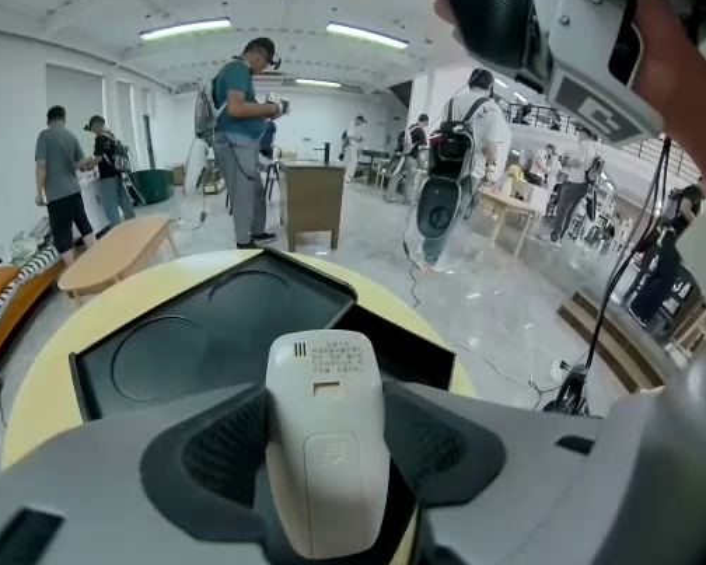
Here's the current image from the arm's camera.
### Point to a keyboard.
I don't see any keyboard in this image.

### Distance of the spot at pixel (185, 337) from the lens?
14.1 cm.

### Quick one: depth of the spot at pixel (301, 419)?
8.0 cm.

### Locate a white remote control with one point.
(324, 438)

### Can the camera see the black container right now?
Yes.

